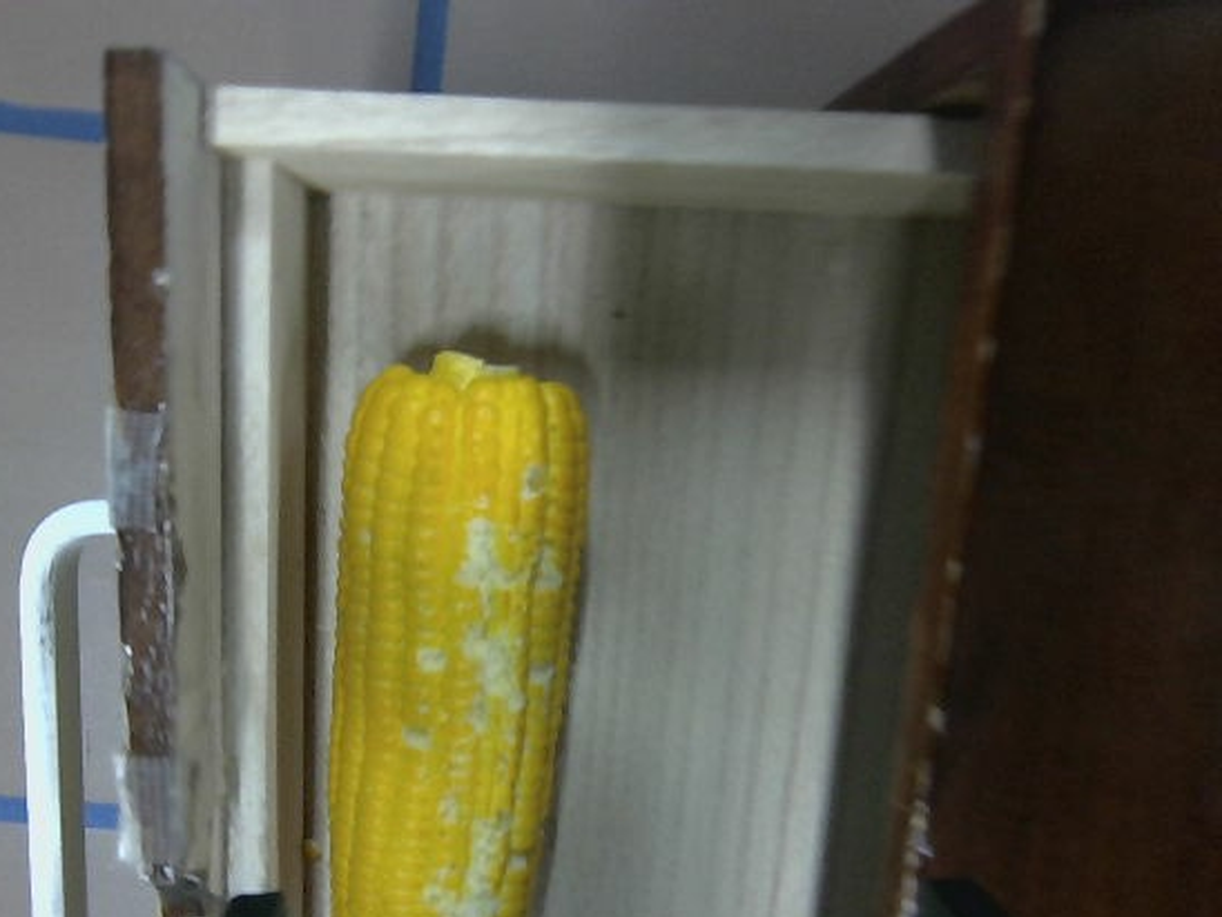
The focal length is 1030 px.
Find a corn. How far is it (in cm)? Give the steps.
Pixel: (467, 456)
Endpoints: (333, 706), (560, 721)
Size in pixels = √((560 - 333)² + (721 - 706)²) = 227 px
Physical size ≈ 4.8 cm
Depth = focal length · physical size / size in pixels = 1030 · 4.8 / 227 = 21.8 cm
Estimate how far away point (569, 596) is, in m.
0.216
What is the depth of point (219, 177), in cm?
19.3
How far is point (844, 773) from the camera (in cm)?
26.9
